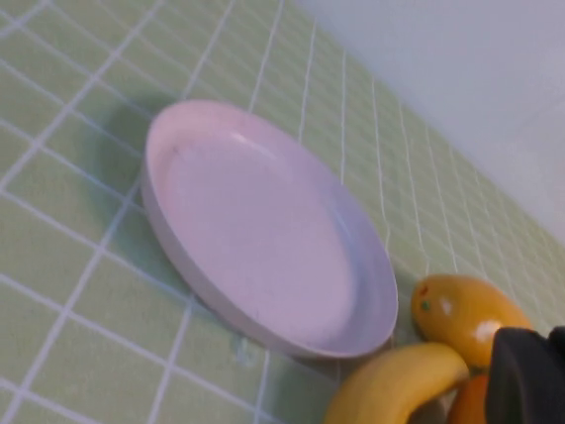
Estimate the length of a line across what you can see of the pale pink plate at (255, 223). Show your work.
Actual size ≈ 17.5 cm
Opposite edges: (153, 123), (377, 347)
Size in pixels = √((377 - 153)² + (347 - 123)²) = 317 px
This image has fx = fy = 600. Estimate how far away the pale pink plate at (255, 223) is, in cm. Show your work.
Distance from the camera = focal length · actual size / size in pixels = 600 · 17.5 / 317 = 33.1 cm
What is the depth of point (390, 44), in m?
0.720
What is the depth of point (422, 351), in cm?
33.3
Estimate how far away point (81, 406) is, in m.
0.215
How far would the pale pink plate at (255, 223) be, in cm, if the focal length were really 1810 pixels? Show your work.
Distance from the camera = focal length · actual size / size in pixels = 1810 · 17.5 / 317 = 99.9 cm
